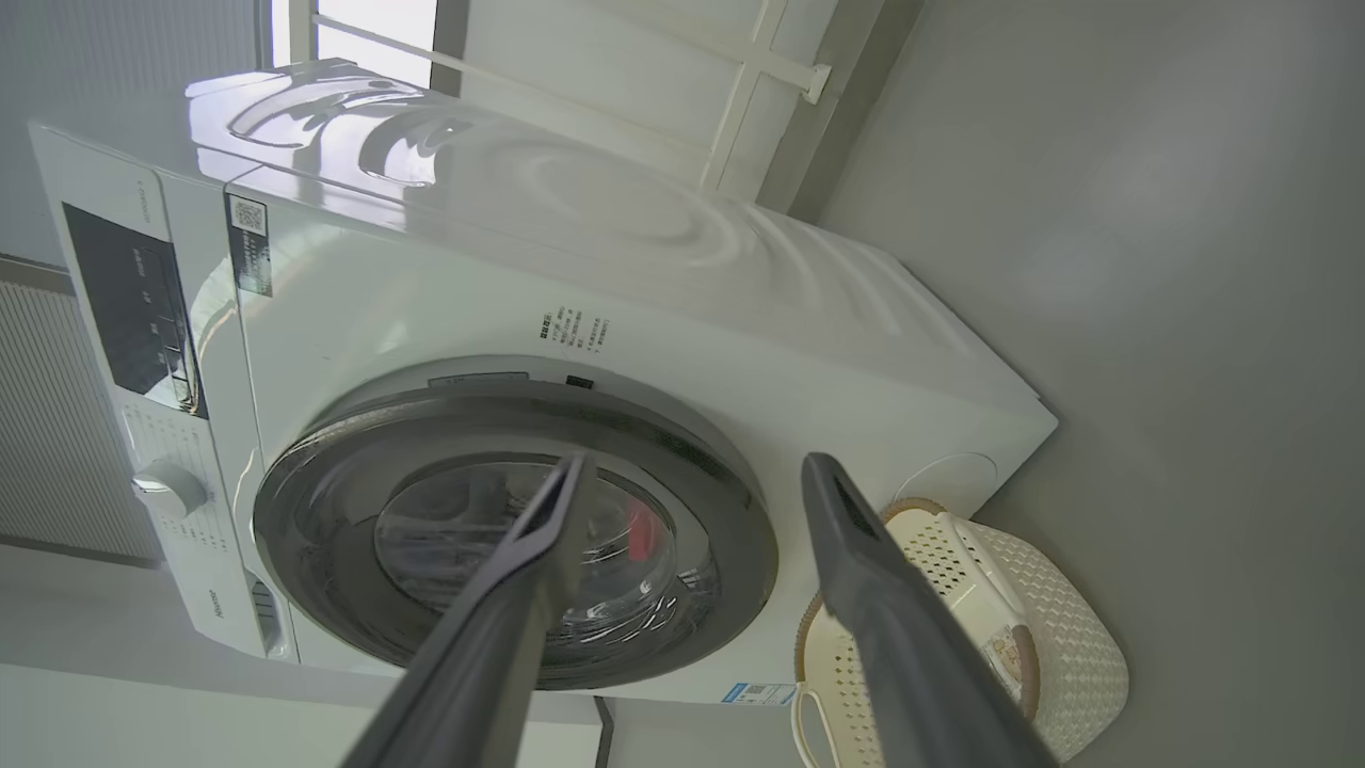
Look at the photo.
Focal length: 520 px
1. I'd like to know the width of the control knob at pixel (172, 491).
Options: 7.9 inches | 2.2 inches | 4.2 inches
2.2 inches
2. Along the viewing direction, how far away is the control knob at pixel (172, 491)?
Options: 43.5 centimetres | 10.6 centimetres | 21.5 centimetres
43.5 centimetres
